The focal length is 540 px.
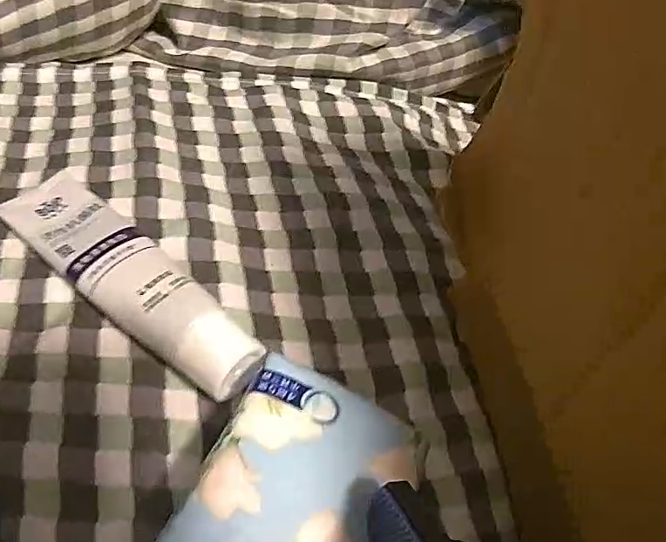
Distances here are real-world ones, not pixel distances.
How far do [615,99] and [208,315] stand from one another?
113mm

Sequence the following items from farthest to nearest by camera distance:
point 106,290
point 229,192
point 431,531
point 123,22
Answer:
point 123,22
point 229,192
point 106,290
point 431,531

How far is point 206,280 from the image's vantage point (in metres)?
0.173

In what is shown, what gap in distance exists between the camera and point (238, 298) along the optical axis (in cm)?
17.3

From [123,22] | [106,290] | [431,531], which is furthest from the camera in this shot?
[123,22]

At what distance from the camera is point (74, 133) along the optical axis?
0.209 meters

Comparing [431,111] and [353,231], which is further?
[431,111]

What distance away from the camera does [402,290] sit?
20.0 cm

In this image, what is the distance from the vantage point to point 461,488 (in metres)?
0.149

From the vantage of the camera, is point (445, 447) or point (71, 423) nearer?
point (71, 423)

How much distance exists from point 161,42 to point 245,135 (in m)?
0.107

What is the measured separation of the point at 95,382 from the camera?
0.135m

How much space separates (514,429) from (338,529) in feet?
0.209

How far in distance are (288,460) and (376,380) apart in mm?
57

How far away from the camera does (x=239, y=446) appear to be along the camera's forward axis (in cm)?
11.6

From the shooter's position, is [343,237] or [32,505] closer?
[32,505]

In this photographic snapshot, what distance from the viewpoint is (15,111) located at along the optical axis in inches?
8.28

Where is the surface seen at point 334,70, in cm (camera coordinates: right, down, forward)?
(0.5, -10.8, 27.8)

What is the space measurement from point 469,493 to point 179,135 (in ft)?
0.590

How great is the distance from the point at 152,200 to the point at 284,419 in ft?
0.348

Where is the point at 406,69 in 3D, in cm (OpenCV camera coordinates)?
(4.7, -11.4, 29.2)

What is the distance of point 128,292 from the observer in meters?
0.145

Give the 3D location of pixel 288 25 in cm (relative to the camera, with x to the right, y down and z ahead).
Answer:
(-1.7, -13.4, 27.3)
